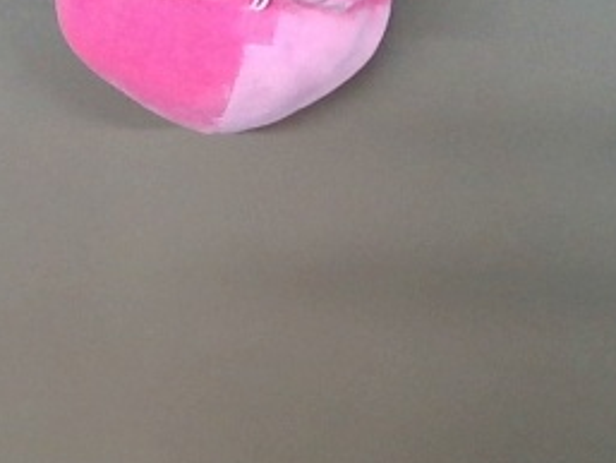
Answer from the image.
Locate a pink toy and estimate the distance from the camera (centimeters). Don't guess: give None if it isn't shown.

column 221, row 22, 44.8 centimetres

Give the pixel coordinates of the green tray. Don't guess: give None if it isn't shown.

None

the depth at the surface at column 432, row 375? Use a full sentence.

The range from the camera to the surface at column 432, row 375 is 65.8 centimetres.

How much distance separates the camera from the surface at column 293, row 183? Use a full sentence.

From where the picture was taken, the surface at column 293, row 183 is about 61.3 centimetres away.

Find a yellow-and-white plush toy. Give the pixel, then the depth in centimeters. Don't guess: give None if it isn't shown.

None

